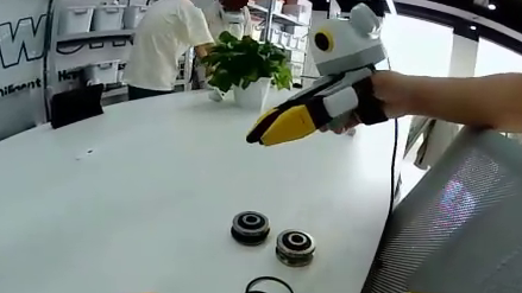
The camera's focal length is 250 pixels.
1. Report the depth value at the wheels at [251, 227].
273 millimetres
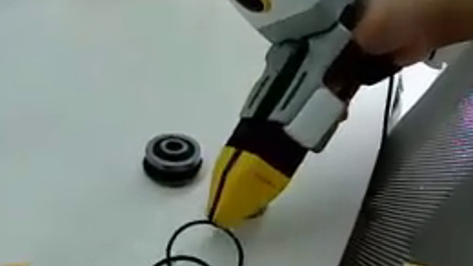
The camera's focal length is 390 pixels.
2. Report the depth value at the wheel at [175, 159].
273 millimetres
